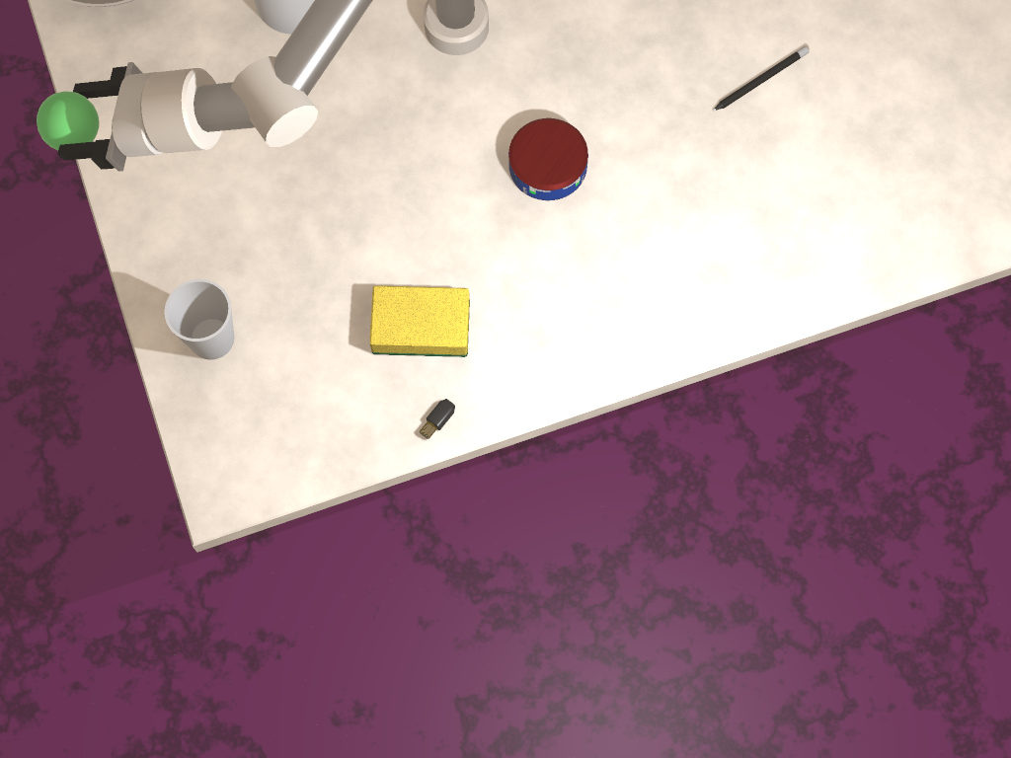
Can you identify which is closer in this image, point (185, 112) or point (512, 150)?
point (185, 112)

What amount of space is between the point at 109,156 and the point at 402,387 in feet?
1.32

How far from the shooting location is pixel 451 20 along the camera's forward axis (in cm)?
189.1

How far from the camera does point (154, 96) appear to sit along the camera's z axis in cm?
156.0

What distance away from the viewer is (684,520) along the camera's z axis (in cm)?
256.8

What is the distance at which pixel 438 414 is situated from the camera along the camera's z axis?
179.0 cm

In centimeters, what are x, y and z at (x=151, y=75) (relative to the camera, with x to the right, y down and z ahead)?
(-32.0, -27.5, 157.9)

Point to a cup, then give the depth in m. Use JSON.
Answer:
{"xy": [201, 318], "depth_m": 1.829}

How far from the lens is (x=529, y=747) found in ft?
8.09

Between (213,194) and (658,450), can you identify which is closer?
(213,194)

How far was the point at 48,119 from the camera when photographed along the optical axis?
5.273ft

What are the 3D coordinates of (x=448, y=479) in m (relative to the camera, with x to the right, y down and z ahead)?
(-0.084, 0.149, 2.591)

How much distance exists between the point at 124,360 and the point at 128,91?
1114 mm

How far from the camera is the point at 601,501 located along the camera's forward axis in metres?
2.58

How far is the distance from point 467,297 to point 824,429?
3.171 feet

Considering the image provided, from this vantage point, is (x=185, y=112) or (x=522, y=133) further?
(x=522, y=133)

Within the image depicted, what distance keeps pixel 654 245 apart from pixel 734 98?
19.3cm

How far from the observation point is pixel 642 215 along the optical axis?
1.87 m

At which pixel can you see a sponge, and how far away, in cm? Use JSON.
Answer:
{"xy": [420, 321], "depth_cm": 180.1}
